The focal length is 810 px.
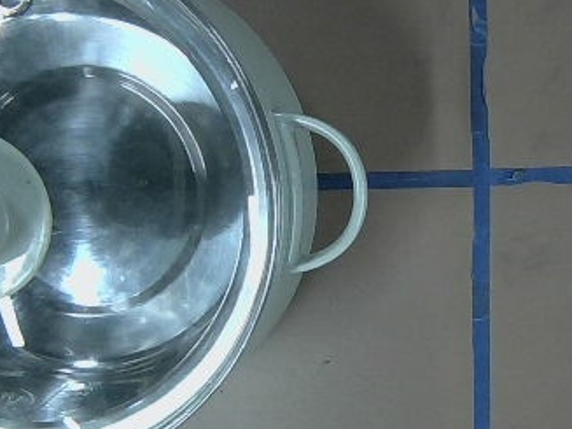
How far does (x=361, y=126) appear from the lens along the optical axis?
465 millimetres

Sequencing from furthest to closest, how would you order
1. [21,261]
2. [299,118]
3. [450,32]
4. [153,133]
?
[450,32] → [153,133] → [299,118] → [21,261]

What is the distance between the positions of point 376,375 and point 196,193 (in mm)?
161

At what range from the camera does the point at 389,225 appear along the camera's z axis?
46.8cm

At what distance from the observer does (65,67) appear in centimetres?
40.3

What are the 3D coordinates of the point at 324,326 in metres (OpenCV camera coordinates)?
(0.023, 0.066, 0.480)

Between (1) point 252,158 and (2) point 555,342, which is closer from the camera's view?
(1) point 252,158

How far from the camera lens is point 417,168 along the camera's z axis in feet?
1.516

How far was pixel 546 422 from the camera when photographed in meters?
0.465

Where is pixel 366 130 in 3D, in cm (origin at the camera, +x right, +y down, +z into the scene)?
(4.6, -4.8, 46.4)

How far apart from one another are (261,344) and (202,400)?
0.511 ft

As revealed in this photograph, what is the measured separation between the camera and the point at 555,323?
459mm

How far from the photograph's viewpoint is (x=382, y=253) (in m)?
0.470

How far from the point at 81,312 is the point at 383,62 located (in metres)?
0.212

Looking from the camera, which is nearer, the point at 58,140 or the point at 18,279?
the point at 18,279

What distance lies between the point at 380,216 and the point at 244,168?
14.0 cm

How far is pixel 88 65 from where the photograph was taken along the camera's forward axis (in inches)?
15.79

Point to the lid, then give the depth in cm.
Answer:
(142, 330), 41.1 cm
